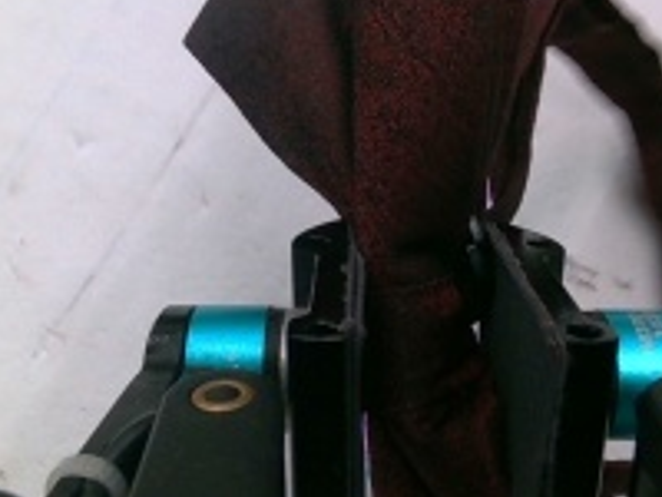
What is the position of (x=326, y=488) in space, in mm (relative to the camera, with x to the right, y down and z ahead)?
(0, 25, 75)

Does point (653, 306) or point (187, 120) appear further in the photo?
point (187, 120)

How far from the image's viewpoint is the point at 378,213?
81 millimetres

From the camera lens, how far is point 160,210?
0.18m

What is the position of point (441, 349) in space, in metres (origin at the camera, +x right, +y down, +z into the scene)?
(0.013, 0.012, 0.083)

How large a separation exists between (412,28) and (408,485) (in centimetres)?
5.3

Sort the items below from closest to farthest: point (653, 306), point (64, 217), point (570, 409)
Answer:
1. point (570, 409)
2. point (653, 306)
3. point (64, 217)

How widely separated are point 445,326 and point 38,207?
0.13 m

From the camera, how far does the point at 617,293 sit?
16.0cm

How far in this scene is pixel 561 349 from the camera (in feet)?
0.21

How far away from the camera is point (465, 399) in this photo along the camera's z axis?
84 mm

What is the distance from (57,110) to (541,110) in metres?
0.12

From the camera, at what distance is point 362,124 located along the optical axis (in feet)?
0.26

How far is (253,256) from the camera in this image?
172mm

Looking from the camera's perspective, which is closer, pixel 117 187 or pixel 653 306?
pixel 653 306

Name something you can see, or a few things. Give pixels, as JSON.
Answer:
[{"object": "dark red bow tie", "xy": [428, 67]}]

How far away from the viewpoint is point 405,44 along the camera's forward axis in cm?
7.6

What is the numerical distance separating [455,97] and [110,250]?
120 millimetres
